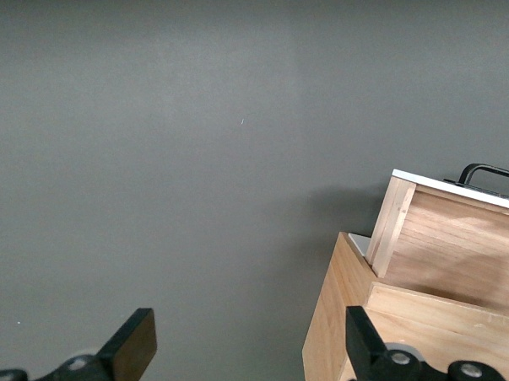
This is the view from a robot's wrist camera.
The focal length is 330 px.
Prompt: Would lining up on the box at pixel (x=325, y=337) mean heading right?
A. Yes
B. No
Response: A

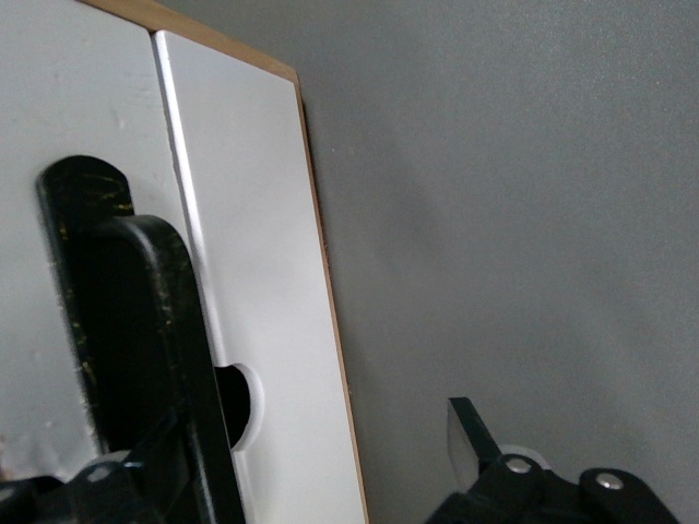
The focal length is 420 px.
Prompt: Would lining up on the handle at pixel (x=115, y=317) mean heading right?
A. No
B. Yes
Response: A

